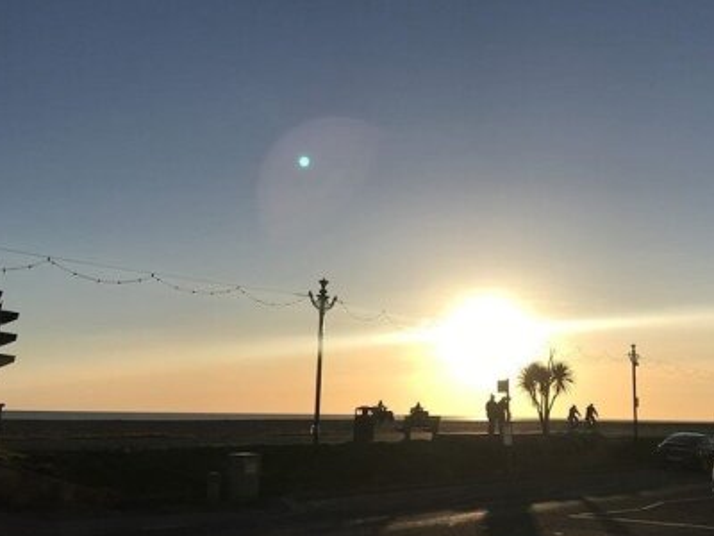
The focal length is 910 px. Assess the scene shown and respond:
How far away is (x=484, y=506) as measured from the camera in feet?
67.3

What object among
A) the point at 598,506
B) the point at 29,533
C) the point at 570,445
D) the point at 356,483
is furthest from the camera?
the point at 570,445

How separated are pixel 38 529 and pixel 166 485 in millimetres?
7602

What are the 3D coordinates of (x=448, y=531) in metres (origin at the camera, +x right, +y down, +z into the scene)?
(1.60, 4.56, 15.80)

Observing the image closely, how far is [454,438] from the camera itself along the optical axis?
37.3 metres

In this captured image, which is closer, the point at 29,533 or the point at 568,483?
the point at 29,533

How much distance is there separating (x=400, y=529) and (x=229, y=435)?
42.1 meters

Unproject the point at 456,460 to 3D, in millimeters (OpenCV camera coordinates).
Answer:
(3581, 6914, 32824)

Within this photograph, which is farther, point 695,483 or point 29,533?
point 695,483

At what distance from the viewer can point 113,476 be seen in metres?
23.1

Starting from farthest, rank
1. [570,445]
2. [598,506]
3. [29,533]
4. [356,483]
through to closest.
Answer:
[570,445]
[356,483]
[598,506]
[29,533]

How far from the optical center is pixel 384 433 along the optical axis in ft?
159

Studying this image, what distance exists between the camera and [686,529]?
53.6 feet

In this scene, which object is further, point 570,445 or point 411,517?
point 570,445

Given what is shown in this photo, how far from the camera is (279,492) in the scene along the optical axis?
78.9 ft

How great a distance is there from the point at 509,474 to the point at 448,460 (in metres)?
2.22

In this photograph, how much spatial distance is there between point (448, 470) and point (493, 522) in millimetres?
14225

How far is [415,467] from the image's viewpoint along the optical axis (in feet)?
100

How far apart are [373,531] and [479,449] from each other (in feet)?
65.1

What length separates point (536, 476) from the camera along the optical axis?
105 feet

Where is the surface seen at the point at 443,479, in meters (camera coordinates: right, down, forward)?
(2.79, 6.79, 29.30)

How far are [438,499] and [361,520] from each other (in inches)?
214

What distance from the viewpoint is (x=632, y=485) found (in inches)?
1104
